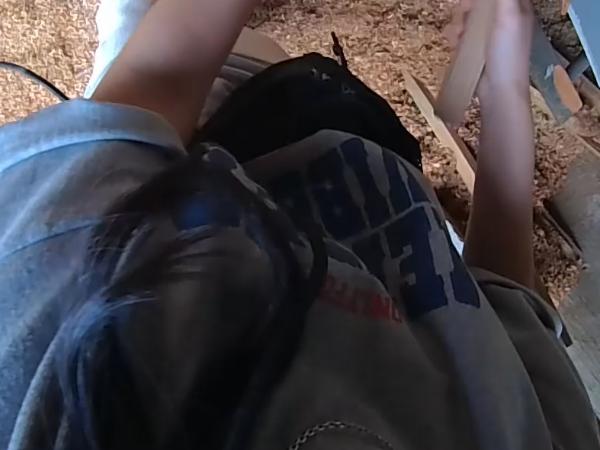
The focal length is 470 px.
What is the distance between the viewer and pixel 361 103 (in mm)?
332

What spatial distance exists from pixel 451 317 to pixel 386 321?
3.4cm

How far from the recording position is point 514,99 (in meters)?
0.329

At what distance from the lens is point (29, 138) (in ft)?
0.646

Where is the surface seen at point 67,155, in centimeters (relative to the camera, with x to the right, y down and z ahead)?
(-10.8, -3.1, 19.6)

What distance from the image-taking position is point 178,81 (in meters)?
0.257

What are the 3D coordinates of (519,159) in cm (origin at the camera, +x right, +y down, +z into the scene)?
(17.7, -5.2, 34.4)

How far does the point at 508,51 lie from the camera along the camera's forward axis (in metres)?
0.315

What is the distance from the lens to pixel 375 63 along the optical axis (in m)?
1.032

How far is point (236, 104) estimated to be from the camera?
0.332 m

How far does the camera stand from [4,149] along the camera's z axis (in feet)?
0.651

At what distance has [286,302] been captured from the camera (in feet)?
0.553

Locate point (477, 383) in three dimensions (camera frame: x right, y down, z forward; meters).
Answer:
(0.086, 0.078, 0.207)
